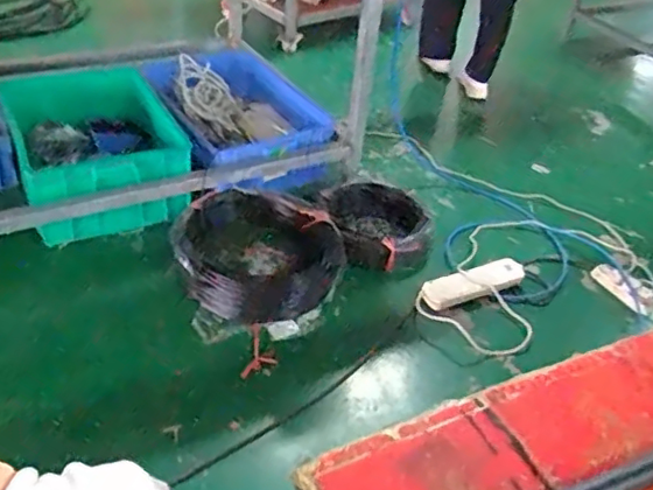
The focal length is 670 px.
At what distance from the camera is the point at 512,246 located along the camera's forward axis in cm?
190.6

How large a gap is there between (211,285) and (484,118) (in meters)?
1.44

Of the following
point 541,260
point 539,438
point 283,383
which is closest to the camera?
point 539,438

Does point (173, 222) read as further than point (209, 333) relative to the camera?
Yes

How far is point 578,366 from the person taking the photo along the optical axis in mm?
513

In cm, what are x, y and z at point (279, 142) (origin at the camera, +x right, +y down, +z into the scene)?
(-13.7, -29.6, 192.7)

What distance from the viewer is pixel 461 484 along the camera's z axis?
434 millimetres

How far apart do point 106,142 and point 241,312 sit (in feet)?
2.44

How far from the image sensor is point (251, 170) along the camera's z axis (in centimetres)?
178.1

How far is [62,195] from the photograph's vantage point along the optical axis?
1.64 meters

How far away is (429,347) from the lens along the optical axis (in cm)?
152.4

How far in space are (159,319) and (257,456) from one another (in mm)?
400

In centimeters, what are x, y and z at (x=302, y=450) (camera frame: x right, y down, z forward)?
(-4.9, 42.6, 137.6)

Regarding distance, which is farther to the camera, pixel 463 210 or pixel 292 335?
pixel 463 210

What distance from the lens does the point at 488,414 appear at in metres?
0.47

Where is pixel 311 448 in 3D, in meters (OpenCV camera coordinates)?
(-0.030, 0.420, 1.373)

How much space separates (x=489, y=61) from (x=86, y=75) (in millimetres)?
1466

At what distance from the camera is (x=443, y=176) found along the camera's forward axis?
2044 millimetres

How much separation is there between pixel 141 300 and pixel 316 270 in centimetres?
43.2

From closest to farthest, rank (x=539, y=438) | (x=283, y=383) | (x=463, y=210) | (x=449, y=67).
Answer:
1. (x=539, y=438)
2. (x=283, y=383)
3. (x=463, y=210)
4. (x=449, y=67)

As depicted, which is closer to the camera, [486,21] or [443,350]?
[443,350]

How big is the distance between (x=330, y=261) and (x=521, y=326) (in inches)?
19.21

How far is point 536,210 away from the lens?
6.284 ft
